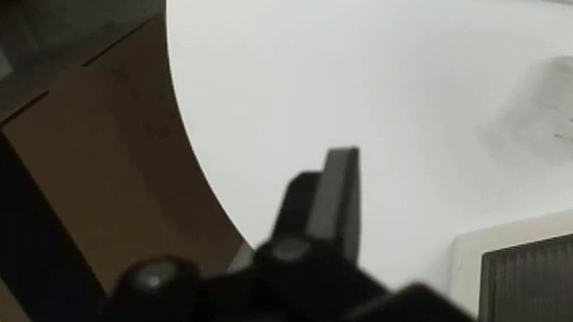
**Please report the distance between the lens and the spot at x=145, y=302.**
I'd estimate 0.109 m.

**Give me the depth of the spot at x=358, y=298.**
About 0.106 m.

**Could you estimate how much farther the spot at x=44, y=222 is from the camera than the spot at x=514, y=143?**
That's about 0.416 m.

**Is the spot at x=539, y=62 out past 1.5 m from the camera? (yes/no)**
No

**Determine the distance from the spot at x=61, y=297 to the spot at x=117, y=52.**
It comes to 0.447 m.

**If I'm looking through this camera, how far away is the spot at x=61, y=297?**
Around 1.244 m.

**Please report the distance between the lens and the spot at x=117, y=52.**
The camera is 1.421 m from the spot at x=117, y=52.

